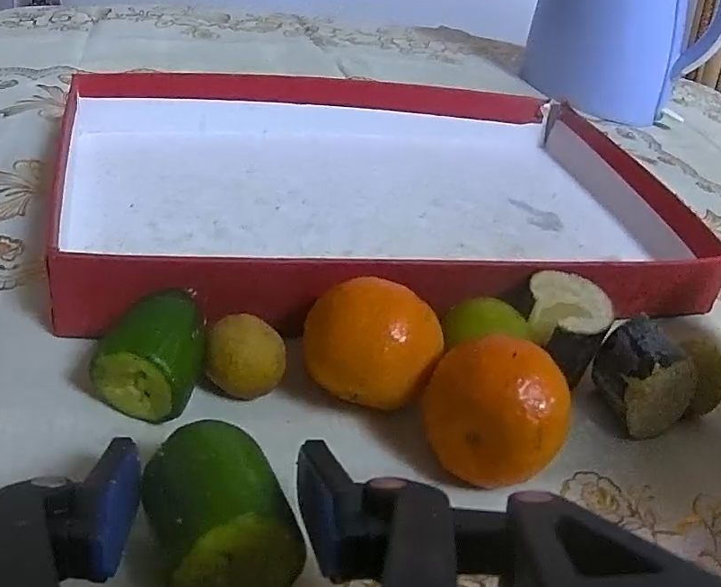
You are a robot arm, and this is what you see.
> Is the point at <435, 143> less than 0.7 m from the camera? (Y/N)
Y
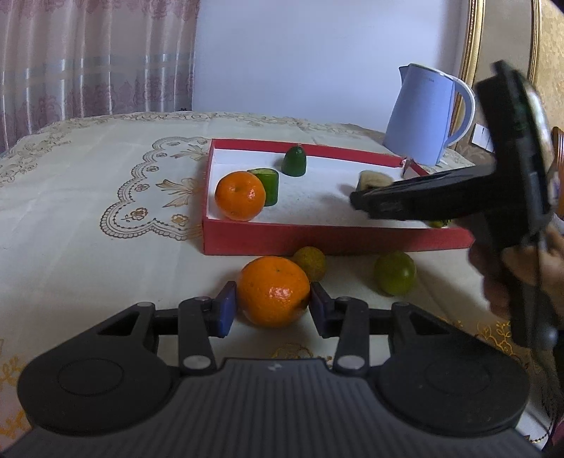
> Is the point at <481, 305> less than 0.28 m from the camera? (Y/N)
Y
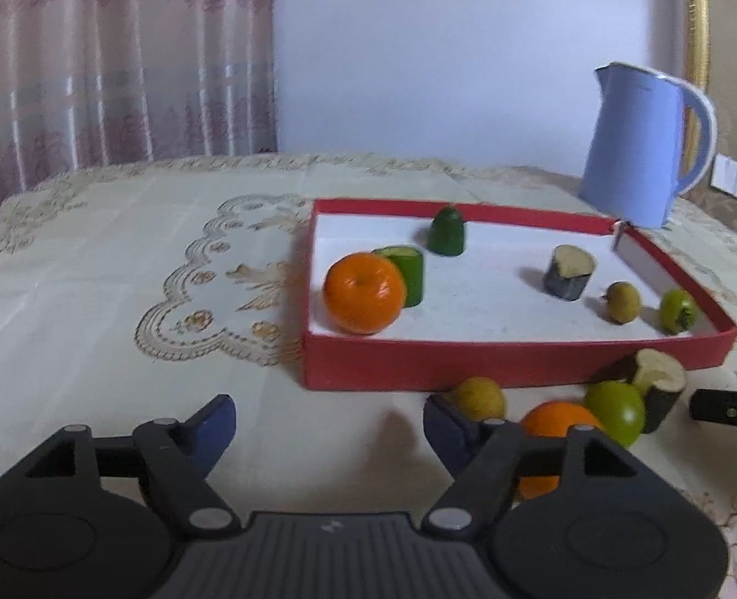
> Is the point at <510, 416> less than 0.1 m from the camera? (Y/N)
N
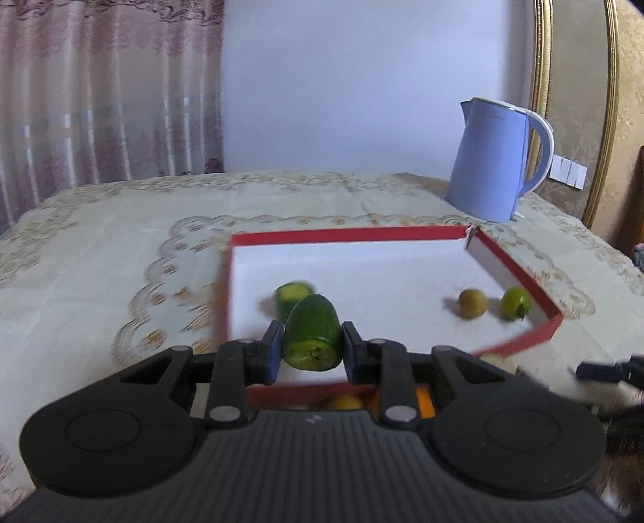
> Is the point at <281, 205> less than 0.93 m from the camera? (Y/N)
Y
